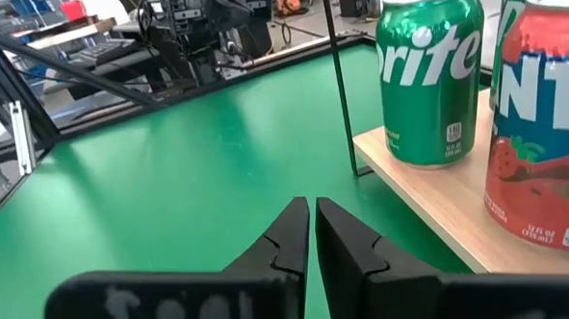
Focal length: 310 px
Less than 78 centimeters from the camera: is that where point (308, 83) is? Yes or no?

Yes.

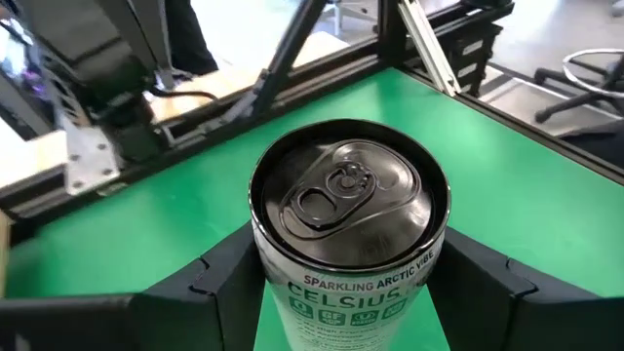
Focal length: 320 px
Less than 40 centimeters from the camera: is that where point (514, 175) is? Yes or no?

Yes.

